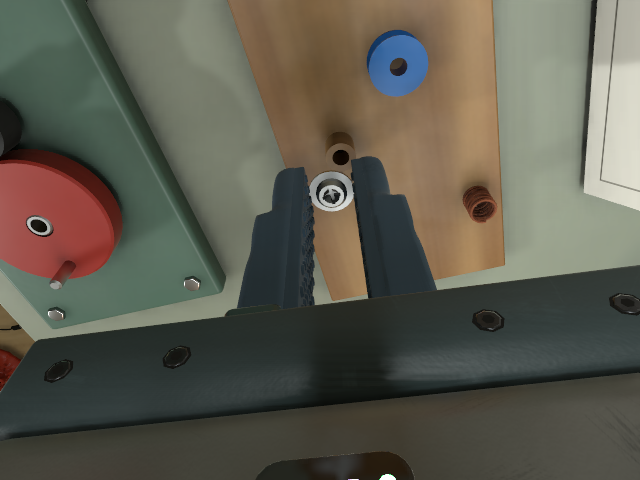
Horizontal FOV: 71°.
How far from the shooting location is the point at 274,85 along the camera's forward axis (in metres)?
0.173

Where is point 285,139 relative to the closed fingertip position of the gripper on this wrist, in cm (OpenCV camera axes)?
(-1.8, -2.2, 2.3)

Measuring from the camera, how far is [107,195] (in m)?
0.184

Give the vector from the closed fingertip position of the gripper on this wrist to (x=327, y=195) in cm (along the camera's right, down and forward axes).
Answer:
(-0.1, 0.3, -0.3)

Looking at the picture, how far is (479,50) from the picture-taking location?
167mm

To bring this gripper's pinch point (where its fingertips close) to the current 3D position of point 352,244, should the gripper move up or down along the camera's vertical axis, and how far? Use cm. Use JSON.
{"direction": "down", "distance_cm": 2.1}

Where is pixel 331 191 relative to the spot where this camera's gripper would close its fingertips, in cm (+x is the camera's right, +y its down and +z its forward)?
(0.0, 0.2, -0.3)

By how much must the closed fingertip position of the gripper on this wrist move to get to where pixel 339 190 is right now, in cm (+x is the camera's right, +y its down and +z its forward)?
(0.3, 0.2, -0.7)

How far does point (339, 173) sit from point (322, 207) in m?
0.015

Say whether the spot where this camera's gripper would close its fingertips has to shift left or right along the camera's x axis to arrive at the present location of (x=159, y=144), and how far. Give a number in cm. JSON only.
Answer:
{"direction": "left", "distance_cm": 7.4}

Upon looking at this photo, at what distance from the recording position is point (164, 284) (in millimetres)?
223

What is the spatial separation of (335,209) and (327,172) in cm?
1.5

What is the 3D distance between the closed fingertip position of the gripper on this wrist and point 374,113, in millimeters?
40

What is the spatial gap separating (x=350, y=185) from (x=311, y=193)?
14mm

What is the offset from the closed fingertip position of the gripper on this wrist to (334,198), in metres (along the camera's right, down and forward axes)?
(0.001, 0.004, -0.002)

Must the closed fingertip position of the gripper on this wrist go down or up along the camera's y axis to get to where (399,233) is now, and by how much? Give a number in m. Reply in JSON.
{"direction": "down", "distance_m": 0.018}

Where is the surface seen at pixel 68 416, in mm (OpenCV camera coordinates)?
(-38, 27, 68)

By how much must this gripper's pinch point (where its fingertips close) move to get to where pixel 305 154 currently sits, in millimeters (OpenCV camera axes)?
(-10, -17, 27)

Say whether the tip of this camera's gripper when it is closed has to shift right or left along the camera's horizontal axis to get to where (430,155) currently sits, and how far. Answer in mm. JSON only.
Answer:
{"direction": "right", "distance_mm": 43}

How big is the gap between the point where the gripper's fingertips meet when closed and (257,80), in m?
0.051
